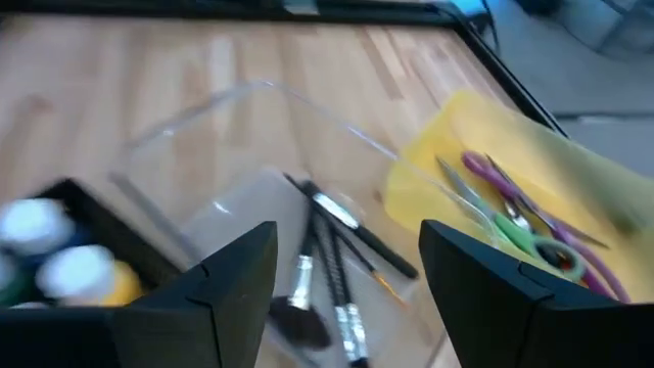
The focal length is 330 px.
Seen from the camera, the spot at [182, 184] lies at a depth of 34 centimetres.
With the spot at [27, 246] set to zero depth, the spot at [592, 119] sits at 200 centimetres.
In the real scene, the spot at [592, 119] and the spot at [381, 27] are separated by 231 centimetres, point to point.
